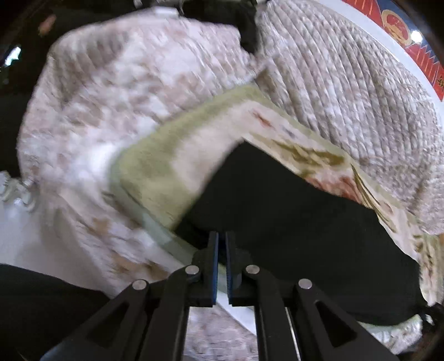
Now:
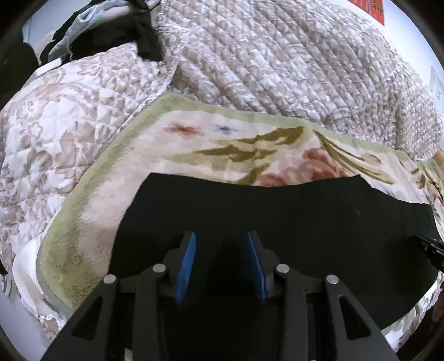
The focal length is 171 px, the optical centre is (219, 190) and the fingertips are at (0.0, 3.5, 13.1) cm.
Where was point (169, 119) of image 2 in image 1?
[251, 106]
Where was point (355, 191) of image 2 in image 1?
[367, 217]
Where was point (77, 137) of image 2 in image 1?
[187, 83]
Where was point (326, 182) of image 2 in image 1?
[351, 201]
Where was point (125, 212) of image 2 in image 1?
[222, 156]
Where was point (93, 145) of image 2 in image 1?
[193, 96]
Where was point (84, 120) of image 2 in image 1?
[197, 73]
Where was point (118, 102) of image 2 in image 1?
[219, 73]
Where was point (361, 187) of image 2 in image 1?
[373, 217]
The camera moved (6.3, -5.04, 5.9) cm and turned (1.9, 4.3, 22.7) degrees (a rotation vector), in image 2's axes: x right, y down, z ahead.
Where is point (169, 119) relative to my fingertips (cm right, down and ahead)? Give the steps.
In image 1: (251, 106)
Lens distortion: too large to triangulate
Depth by eye ≈ 28.8 cm
Right of the camera ≈ -9.4 cm
Down from the camera ≈ -13.1 cm
Offset = (right, down, depth) - fingertips = (-9.4, -13.1, 28.8) - (0.0, 3.5, 13.1) = (-9.4, -16.6, 15.7) cm
If I closed now, would that point be between the fingertips? no
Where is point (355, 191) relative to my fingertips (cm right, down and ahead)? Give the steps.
In image 1: (367, 217)
Lens distortion: too large to triangulate
Depth by eye ≈ 18.7 cm
Right of the camera ≈ 19.3 cm
Down from the camera ≈ 0.2 cm
Offset = (right, down, depth) - fingertips = (19.3, 0.2, 18.7) - (0.0, 3.5, 13.1) = (19.3, -3.3, 5.6) cm
If I closed now, would that point be between the fingertips? no
